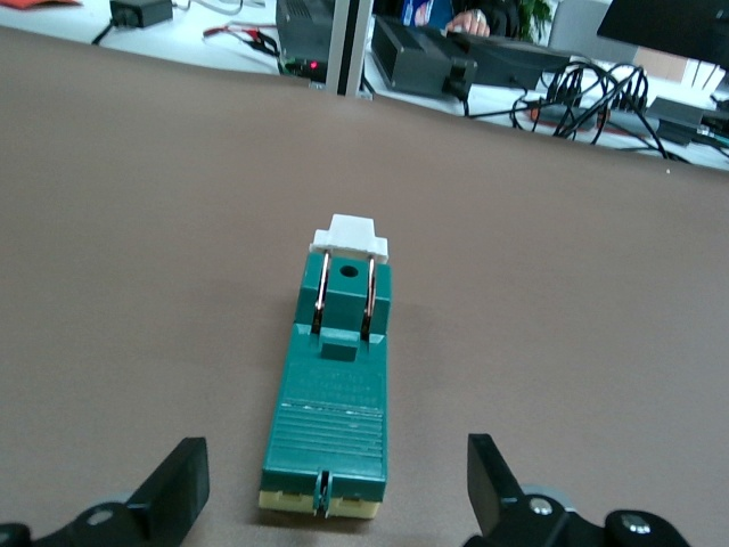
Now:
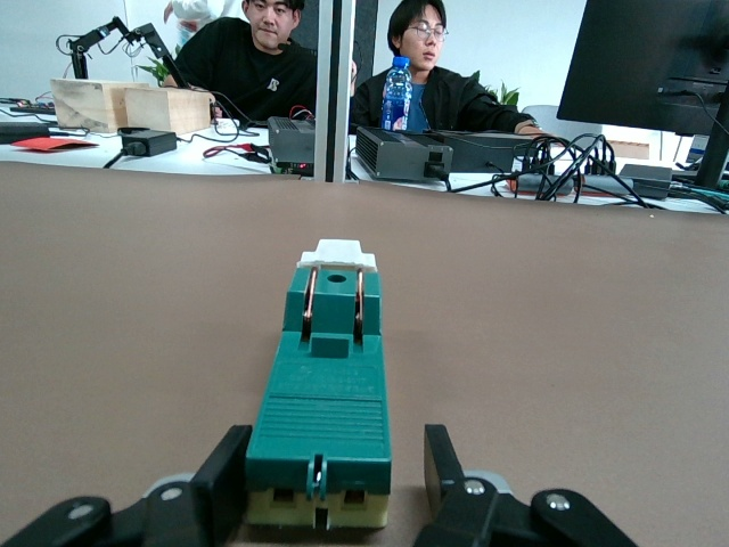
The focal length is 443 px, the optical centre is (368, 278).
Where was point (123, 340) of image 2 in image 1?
[135, 294]
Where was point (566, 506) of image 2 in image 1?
on the gripper
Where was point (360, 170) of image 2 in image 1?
[374, 72]
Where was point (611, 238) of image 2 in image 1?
[621, 199]
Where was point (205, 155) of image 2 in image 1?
[205, 35]
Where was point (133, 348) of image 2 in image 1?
[146, 305]
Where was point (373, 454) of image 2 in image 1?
[372, 472]
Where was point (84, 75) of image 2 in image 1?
out of view
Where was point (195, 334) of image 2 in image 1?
[204, 292]
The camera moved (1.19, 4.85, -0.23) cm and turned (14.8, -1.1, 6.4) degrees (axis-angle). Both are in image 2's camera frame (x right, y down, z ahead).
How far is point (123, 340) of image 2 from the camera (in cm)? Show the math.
Same point in image 1: (135, 294)
Lens distortion: small
With the camera's turn undone = (135, 294) rotated by (-14.8, 1.1, -6.4) degrees = (144, 439)
Parallax in y = 439 - 340 = 99 px
Pixels from centre = 439 - 278 = 161 px
Depth = (focal length × move down - pixels from centre × move ahead) / parallax = (443 × 4.85 - 161 × (-0.23)) / 99 = (2148.55 - (-37.03)) / 99 = 2185.58 / 99 = 22.1 cm
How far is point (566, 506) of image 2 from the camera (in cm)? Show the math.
Same point in image 1: it moves with the camera, so can't triangulate
Estimated depth ≈ 10.1 cm
